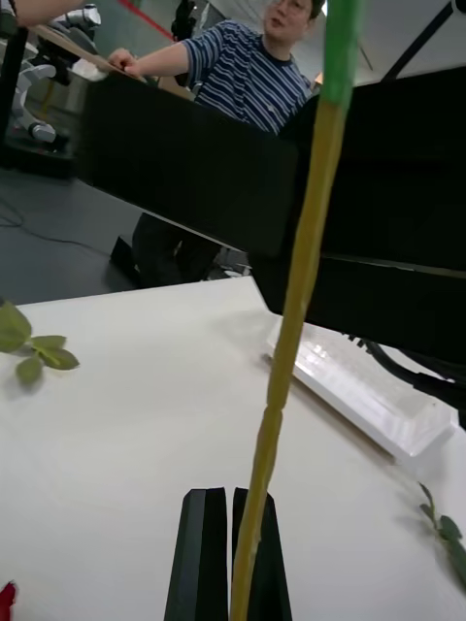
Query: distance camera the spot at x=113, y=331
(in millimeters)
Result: 589
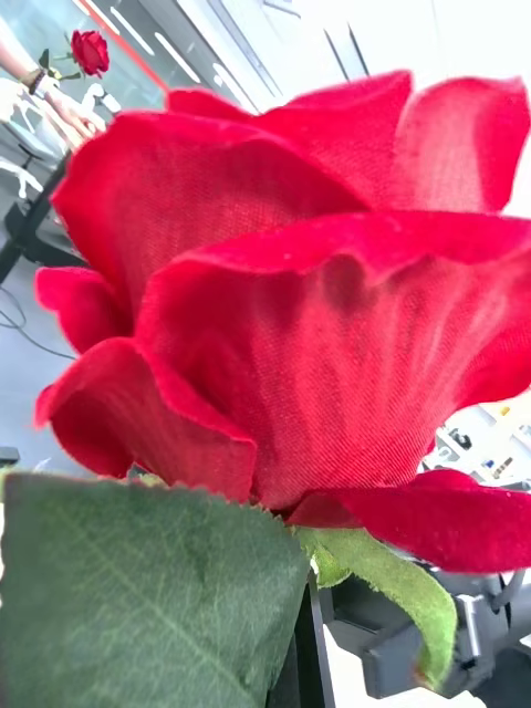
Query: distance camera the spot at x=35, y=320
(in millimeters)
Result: 2507
